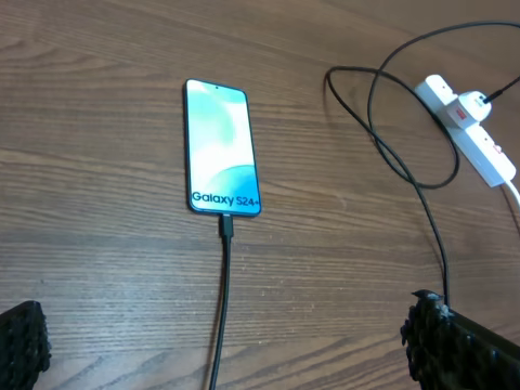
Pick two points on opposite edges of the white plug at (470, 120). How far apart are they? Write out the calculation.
Actual size ≈ 20.3 cm
Opposite edges: (436, 75), (512, 176)
Apparent size = √((512 − 436)² + (176 − 75)²) = 126 px
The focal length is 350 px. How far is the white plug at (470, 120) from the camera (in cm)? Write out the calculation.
Depth = focal length × actual size / apparent size = 350 × 20.3 / 126 = 56.4 cm
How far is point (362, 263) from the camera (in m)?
0.386
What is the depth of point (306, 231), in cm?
37.5
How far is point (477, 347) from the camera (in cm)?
7.3
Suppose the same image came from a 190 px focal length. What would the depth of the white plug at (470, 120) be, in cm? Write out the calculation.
Depth = focal length × actual size / apparent size = 190 × 20.3 / 126 = 30.6 cm
